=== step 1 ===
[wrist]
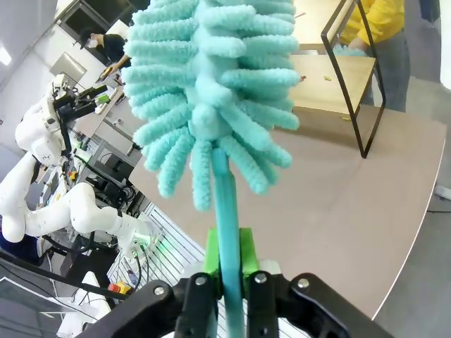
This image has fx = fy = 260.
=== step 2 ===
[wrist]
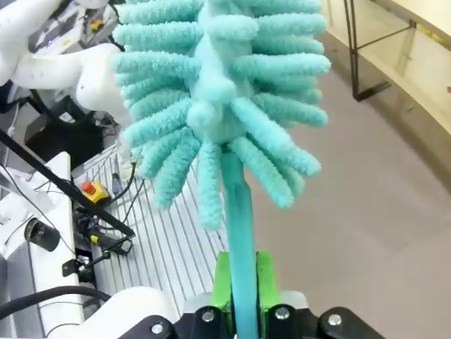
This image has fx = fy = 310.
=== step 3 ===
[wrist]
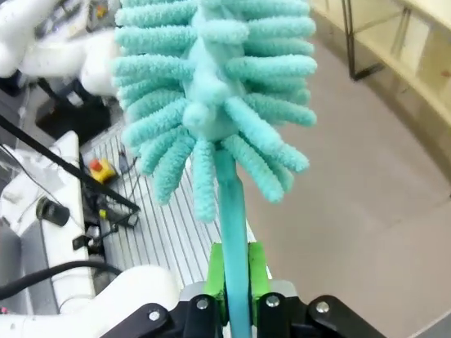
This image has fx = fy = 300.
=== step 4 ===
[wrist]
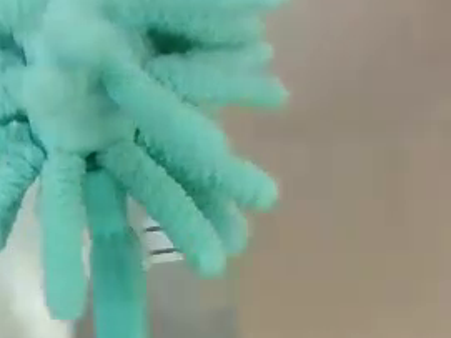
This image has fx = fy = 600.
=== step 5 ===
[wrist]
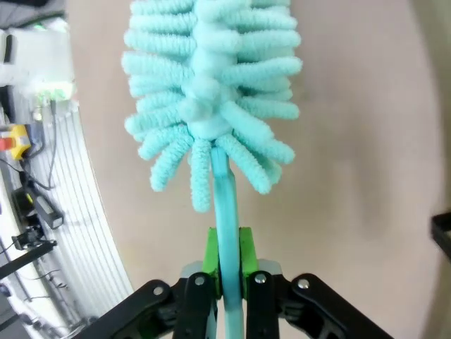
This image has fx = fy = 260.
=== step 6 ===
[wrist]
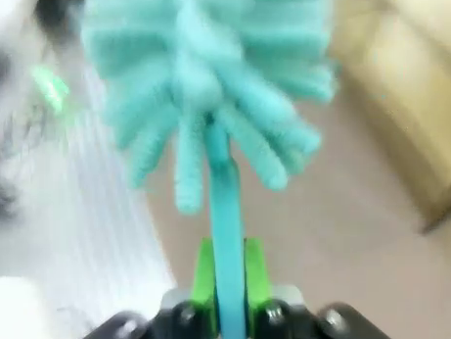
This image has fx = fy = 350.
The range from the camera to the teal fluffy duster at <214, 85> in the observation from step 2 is 3.5 inches.
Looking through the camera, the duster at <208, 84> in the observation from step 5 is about 3.4 inches away.
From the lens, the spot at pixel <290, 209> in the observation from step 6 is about 23.5 inches away.
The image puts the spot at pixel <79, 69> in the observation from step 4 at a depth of 3.5 inches.
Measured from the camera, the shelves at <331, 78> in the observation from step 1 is 21.8 inches away.
